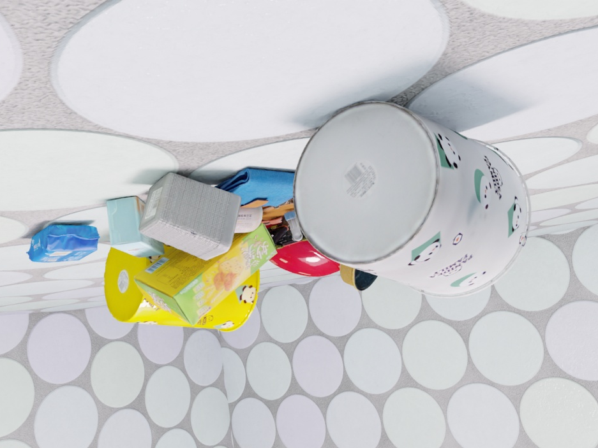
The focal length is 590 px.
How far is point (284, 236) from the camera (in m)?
1.14
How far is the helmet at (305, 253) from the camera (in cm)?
126.4
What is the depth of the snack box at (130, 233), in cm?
98.5
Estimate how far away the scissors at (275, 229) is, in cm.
112.7
